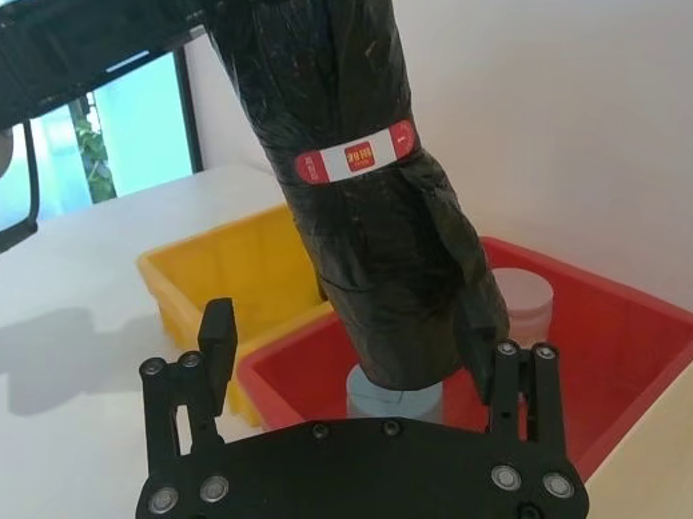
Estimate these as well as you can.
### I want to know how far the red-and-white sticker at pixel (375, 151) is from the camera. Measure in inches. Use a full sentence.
The estimated depth of the red-and-white sticker at pixel (375, 151) from the camera is 6.1 in.

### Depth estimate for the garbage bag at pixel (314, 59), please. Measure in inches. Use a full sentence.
Relative to the camera, the garbage bag at pixel (314, 59) sits at a depth of 5.5 in.

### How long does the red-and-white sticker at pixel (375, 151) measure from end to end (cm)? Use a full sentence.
The estimated length of the red-and-white sticker at pixel (375, 151) is 3.8 cm.

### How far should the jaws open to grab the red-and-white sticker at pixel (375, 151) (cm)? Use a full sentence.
The real-world width of the red-and-white sticker at pixel (375, 151) is close to 1.0 cm.

